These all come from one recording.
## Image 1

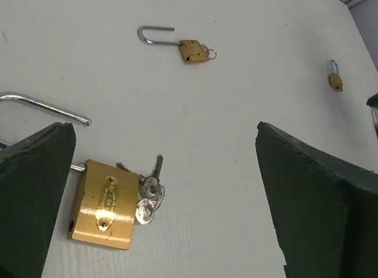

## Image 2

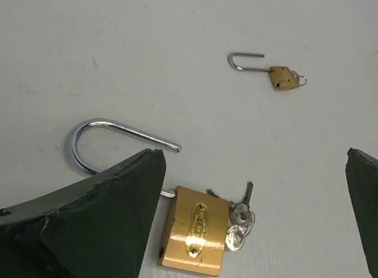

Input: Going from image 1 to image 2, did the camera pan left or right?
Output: left
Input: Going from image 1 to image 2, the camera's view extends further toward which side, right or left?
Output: left
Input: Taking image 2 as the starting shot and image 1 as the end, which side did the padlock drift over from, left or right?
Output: right
